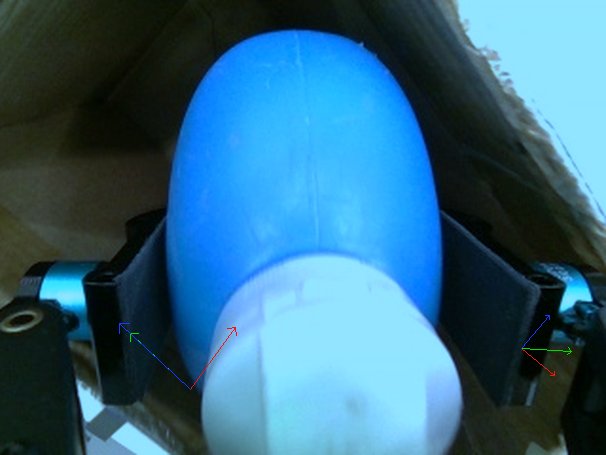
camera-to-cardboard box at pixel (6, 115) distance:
0.11 metres
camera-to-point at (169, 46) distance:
0.21 metres
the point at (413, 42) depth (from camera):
0.09 metres
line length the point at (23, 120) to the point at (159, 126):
0.10 metres
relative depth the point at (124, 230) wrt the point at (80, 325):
0.06 metres
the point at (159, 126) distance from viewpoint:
0.22 metres
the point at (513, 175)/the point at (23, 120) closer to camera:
the point at (513, 175)
